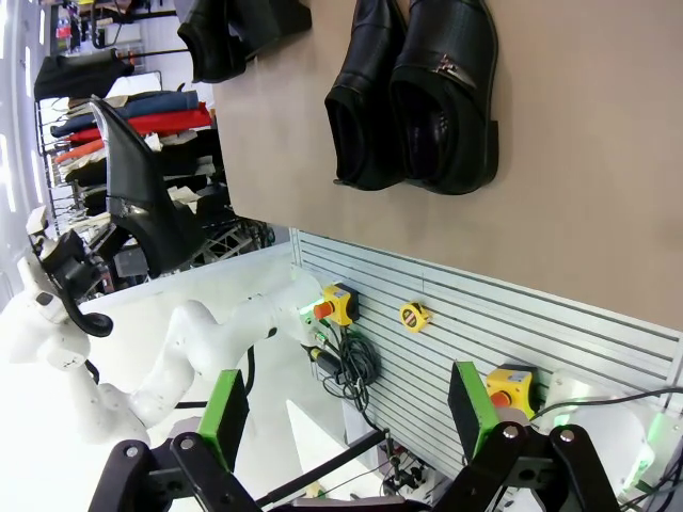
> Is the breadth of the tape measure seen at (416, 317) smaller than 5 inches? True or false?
True
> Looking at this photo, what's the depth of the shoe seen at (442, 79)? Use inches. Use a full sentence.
Relative to the camera, the shoe seen at (442, 79) sits at a depth of 12.5 inches.
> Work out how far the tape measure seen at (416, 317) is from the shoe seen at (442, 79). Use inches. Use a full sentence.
The distance separating the tape measure seen at (416, 317) and the shoe seen at (442, 79) is roughly 20.1 inches.
